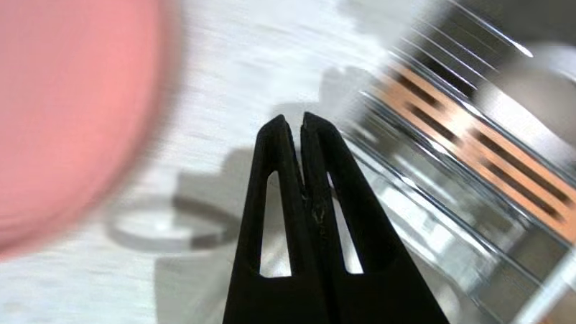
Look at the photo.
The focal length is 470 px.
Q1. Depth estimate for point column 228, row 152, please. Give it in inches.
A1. 8.3

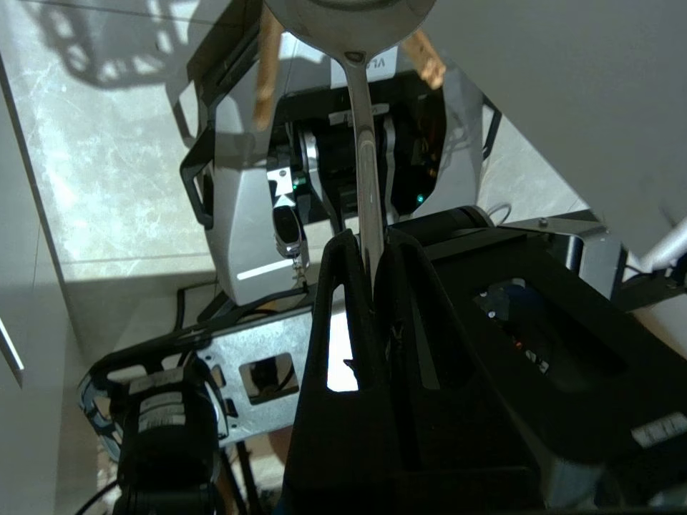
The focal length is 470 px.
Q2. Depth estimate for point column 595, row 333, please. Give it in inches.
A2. 15.2

